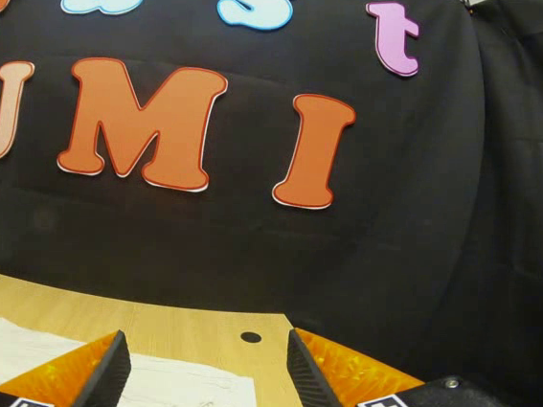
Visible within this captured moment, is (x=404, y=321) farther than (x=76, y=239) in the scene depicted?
Yes

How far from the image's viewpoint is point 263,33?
71.9 centimetres

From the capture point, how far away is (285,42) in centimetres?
74.0

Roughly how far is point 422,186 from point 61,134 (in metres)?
1.074

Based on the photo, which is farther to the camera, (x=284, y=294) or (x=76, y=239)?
(x=284, y=294)

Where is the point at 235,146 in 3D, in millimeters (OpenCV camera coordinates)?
(-89, -162, 756)

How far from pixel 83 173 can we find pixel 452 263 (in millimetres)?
1263

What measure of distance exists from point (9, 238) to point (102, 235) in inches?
10.76

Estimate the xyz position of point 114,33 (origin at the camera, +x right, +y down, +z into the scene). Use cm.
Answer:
(-38.1, -51.6, 60.6)

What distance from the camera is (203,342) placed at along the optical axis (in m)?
0.647

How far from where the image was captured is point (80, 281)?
0.682 m

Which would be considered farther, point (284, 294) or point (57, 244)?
point (284, 294)

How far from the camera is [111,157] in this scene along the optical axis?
666mm

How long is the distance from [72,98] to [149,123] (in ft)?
0.732

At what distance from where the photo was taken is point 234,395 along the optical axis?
0.457 metres

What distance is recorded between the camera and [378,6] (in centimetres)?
79.5

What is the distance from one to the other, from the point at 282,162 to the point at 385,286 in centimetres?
58.0

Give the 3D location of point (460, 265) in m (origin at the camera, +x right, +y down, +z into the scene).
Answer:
(0.685, 0.239, 0.920)

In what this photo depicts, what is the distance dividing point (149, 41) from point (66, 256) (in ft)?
2.241

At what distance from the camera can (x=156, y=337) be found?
0.605 metres

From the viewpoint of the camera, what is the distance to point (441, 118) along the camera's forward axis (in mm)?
919
